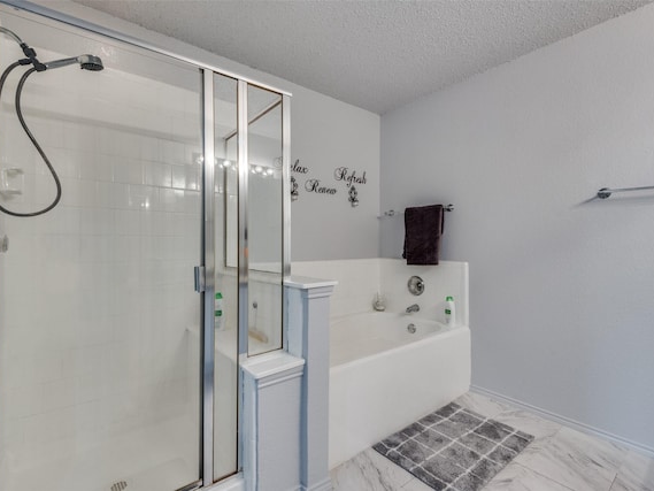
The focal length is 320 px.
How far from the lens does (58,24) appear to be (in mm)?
973

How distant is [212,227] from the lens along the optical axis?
1.26 m

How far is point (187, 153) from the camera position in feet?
6.16

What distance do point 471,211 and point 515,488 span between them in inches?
64.0

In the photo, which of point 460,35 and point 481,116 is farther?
point 481,116

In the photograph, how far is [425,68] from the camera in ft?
7.25

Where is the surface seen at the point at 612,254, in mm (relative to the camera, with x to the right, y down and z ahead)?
(1541, 50, 1752)

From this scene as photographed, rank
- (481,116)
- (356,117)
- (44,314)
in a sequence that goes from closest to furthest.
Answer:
(44,314) → (481,116) → (356,117)

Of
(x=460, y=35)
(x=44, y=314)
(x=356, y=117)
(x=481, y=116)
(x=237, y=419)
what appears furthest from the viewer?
(x=356, y=117)

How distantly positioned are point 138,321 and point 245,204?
1076 millimetres

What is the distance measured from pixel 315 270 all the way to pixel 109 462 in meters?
1.64

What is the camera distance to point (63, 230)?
5.16 feet

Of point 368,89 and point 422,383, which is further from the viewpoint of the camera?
point 368,89

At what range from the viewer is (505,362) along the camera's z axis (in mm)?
2174

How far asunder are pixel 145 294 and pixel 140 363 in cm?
39

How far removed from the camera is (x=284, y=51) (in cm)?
201

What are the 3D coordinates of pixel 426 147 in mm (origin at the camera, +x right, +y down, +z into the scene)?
(808, -794, 2601)

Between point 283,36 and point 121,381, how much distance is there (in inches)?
85.4

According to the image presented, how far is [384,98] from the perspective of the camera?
2646 millimetres

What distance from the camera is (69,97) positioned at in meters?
1.57

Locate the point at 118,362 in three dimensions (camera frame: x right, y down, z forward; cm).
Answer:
(-116, 65, 174)

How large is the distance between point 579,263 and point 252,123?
1949 millimetres

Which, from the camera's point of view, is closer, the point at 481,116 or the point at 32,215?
the point at 32,215
